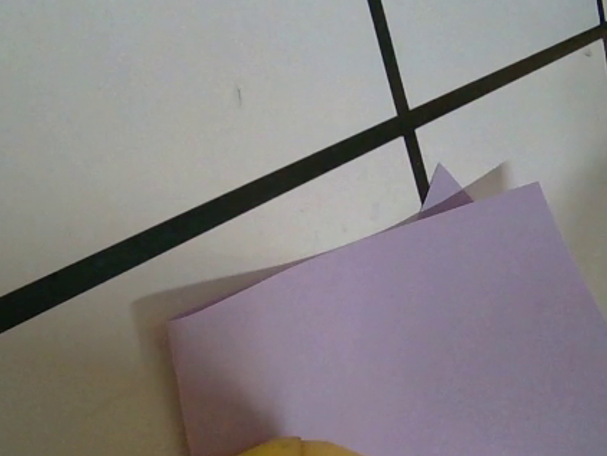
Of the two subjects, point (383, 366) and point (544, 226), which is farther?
point (544, 226)

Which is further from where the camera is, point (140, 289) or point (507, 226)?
point (507, 226)

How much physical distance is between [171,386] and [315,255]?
0.033 meters

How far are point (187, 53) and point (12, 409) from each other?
0.054 m

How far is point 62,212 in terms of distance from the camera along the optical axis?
71 millimetres

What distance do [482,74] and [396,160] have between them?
0.124ft

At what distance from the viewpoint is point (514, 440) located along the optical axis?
0.122 metres

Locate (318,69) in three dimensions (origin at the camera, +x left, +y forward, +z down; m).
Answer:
(-0.003, 0.101, -0.027)

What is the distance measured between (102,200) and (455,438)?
85mm

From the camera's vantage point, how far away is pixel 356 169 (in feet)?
0.348

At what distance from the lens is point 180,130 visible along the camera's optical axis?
83 millimetres

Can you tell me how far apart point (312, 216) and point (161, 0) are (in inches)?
1.61

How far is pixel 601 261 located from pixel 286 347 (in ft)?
0.406

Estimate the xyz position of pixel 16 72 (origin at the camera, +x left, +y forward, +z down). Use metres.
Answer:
(0.035, 0.068, -0.019)

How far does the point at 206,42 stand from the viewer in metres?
0.086

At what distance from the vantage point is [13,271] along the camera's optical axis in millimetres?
67

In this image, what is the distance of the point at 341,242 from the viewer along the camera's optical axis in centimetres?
10.3

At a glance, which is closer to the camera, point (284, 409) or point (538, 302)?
point (284, 409)

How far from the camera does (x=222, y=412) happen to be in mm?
86

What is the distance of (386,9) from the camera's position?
11.2cm

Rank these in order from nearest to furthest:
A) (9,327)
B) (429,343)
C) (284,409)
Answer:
1. (9,327)
2. (284,409)
3. (429,343)

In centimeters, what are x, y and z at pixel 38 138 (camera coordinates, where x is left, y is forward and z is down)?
(3.3, 7.0, -1.1)

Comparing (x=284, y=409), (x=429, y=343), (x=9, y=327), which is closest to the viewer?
(x=9, y=327)
